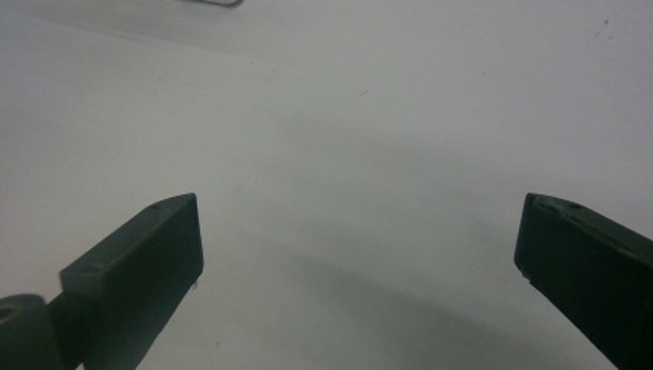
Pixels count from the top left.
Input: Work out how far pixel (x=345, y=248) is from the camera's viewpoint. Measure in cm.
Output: 14 cm
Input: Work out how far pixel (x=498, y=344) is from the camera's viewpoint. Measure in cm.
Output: 12 cm
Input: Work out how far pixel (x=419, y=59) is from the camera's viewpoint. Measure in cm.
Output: 17 cm
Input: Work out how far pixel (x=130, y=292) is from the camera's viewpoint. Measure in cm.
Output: 6 cm
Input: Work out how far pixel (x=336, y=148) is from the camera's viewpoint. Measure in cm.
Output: 16 cm
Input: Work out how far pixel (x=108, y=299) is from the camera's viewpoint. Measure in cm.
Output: 6 cm
